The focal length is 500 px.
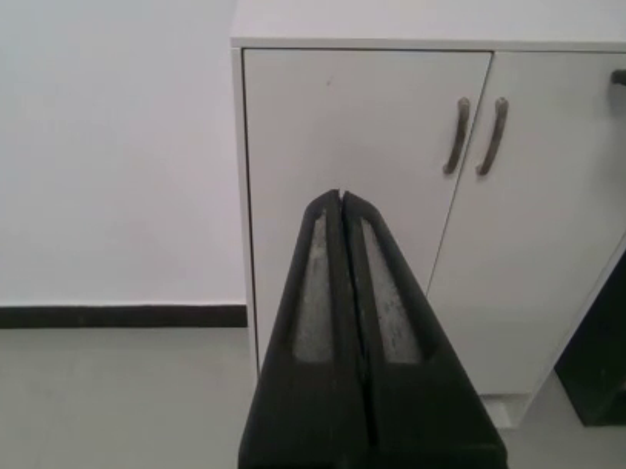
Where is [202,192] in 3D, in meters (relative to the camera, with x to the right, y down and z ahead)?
(-0.229, -0.086, 1.033)

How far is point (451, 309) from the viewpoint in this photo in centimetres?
84.7

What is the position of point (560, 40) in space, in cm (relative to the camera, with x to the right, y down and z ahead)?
(27.0, -21.2, 55.1)

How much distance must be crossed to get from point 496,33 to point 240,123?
300 mm

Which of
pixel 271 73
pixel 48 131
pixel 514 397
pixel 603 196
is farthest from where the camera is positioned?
pixel 514 397

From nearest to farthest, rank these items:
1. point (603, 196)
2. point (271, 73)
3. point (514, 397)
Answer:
point (271, 73)
point (603, 196)
point (514, 397)

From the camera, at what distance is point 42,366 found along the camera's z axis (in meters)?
1.19

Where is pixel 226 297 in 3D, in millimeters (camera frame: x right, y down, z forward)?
(-215, 157, 1246)

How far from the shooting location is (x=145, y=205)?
3.418 feet

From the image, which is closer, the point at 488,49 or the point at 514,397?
the point at 488,49

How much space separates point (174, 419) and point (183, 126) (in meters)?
0.65

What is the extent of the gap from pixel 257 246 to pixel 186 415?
2.015 ft

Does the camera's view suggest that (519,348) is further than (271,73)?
Yes

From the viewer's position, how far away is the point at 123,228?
3.540 ft

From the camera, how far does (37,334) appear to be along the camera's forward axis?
125.9 cm

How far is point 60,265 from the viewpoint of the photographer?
1.14m

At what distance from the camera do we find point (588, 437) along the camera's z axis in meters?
1.15

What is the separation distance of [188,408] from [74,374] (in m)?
0.29

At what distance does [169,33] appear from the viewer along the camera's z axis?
32.17 inches

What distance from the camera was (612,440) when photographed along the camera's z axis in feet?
3.75

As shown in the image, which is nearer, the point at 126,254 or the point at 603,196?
the point at 603,196

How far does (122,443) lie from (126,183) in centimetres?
56.4

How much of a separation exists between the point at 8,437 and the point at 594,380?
4.203ft
